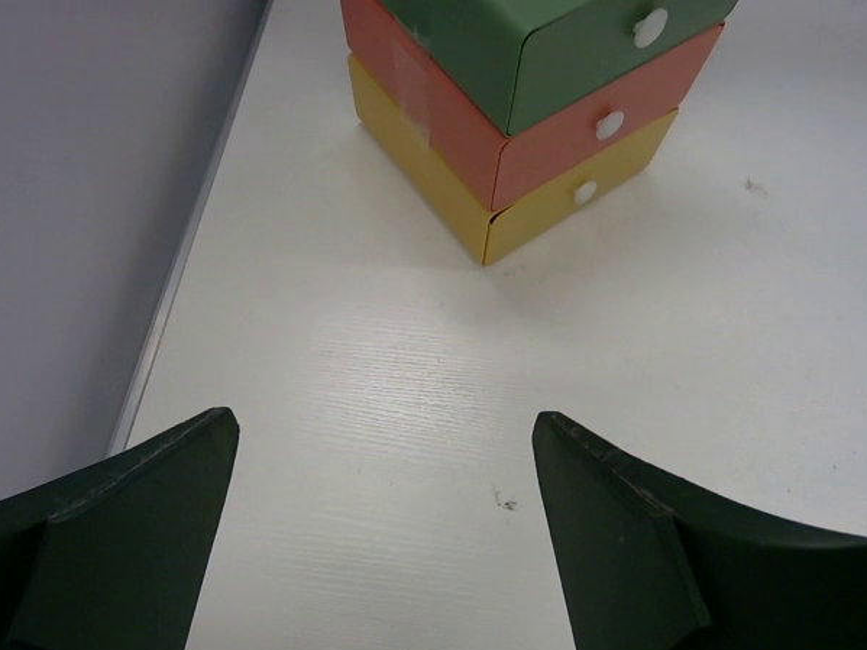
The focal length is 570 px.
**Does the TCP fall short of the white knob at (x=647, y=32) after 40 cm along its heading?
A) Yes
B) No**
B) No

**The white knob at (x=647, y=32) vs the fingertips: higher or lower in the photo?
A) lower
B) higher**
B) higher

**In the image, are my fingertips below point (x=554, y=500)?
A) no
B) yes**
A) no

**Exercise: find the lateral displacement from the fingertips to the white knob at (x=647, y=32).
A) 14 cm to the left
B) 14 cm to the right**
B) 14 cm to the right

